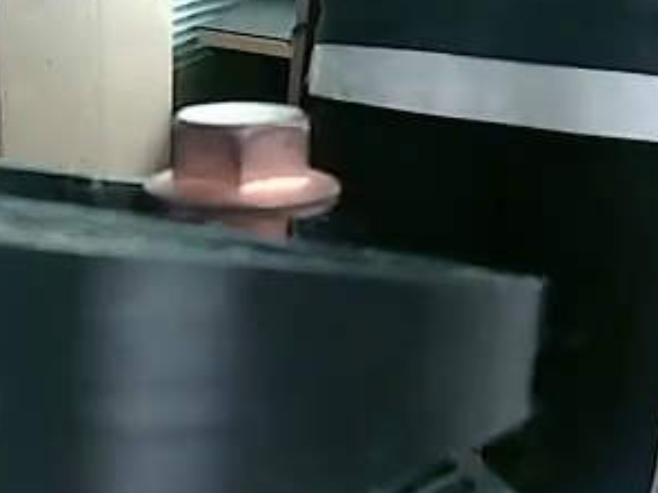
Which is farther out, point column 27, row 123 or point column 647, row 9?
Point column 27, row 123

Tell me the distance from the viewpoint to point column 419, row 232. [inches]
38.8 inches

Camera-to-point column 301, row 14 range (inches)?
47.0 inches

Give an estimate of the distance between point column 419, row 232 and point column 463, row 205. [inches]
2.0 inches

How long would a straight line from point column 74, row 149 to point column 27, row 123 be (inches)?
4.9 inches

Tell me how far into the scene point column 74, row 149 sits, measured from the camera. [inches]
53.2 inches

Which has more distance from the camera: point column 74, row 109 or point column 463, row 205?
Point column 74, row 109

